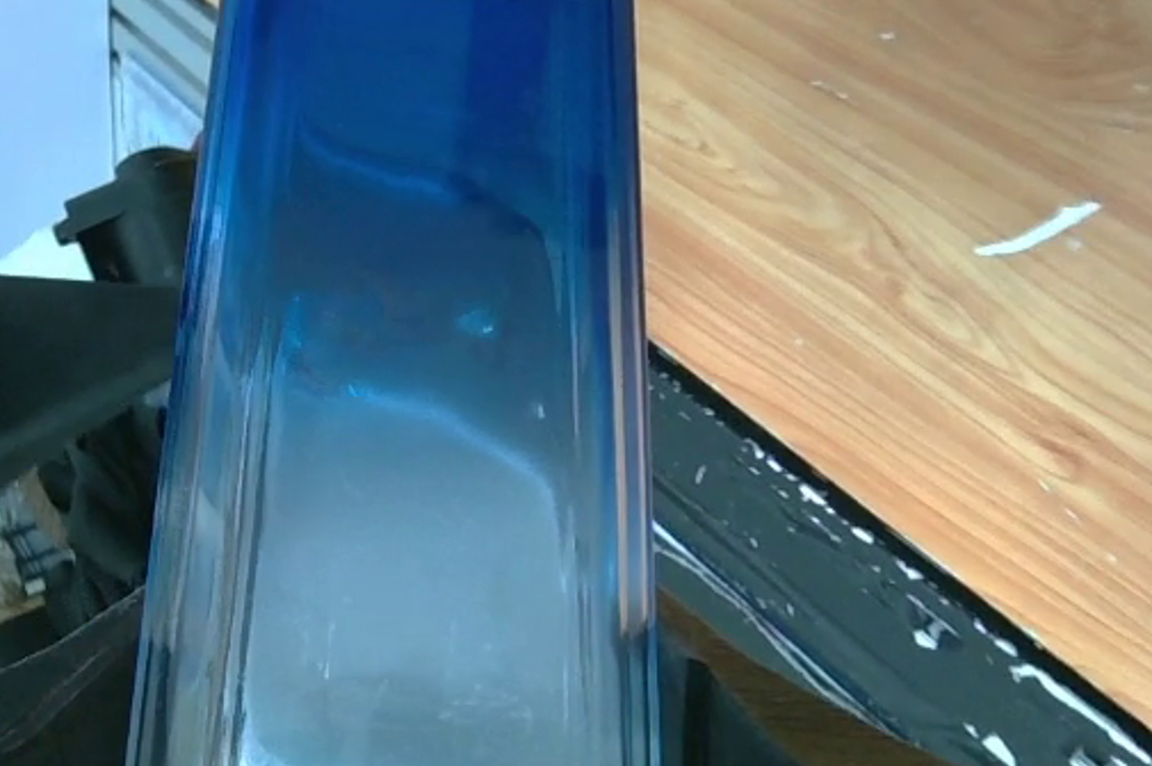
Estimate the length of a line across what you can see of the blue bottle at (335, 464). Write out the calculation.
True size ≈ 5.8 cm
Endpoints: (167, 445), (647, 500)
Apparent size = √((647 − 167)² + (500 − 445)²) = 483 px
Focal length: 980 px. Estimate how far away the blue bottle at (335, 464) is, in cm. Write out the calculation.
Depth = focal length × true size / apparent size = 980 × 5.8 / 483 = 11.8 cm
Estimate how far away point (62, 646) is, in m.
0.11
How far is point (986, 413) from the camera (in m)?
0.31
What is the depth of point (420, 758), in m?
0.11
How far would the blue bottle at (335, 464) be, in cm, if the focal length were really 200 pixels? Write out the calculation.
Depth = focal length × true size / apparent size = 200 × 5.8 / 483 = 2.4 cm
